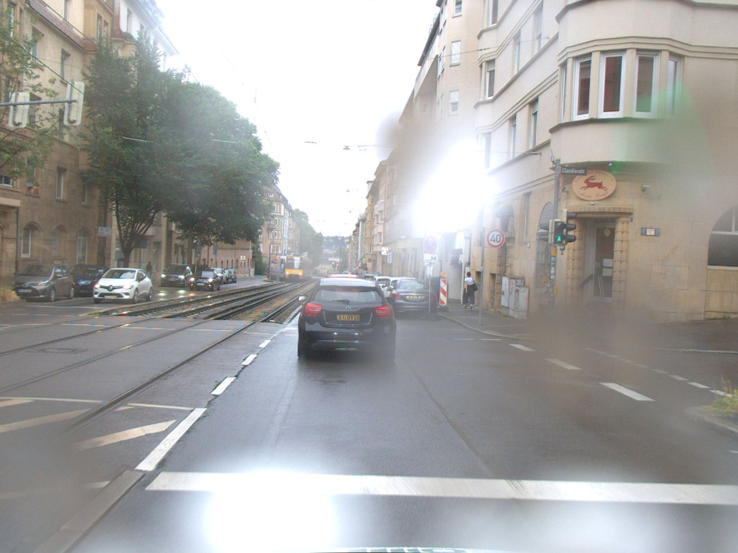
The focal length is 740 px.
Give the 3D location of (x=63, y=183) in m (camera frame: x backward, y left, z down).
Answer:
(-43.96, 18.04, -5.25)

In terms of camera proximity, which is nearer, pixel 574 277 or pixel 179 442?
pixel 179 442

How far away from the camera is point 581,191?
21182 mm

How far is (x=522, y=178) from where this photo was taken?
28.0 metres

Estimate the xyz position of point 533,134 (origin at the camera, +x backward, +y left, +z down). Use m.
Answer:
(-27.75, -6.14, -5.03)

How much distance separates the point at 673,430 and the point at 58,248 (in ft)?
138

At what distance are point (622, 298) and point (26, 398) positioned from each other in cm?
1654

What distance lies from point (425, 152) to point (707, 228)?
34.7 metres

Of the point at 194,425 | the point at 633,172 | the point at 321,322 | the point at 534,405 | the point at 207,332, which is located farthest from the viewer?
the point at 633,172

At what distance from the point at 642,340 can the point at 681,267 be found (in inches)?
196

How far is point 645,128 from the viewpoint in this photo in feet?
66.0

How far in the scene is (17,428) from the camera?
6.64m

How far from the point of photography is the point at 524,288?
85.0ft

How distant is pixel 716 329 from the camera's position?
18284 millimetres

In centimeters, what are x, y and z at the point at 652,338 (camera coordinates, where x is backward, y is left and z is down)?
(-1709, -649, 134)

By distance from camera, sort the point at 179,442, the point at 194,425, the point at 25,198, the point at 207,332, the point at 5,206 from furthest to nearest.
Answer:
the point at 25,198 → the point at 5,206 → the point at 207,332 → the point at 194,425 → the point at 179,442

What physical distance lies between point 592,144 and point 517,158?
837 cm

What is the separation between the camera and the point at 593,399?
9.55 metres

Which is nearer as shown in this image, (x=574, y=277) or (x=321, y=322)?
(x=321, y=322)

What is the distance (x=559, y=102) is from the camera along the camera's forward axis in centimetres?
2225

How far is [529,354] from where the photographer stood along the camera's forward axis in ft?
47.4

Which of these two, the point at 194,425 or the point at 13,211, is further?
the point at 13,211

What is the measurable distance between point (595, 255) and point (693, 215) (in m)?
5.02
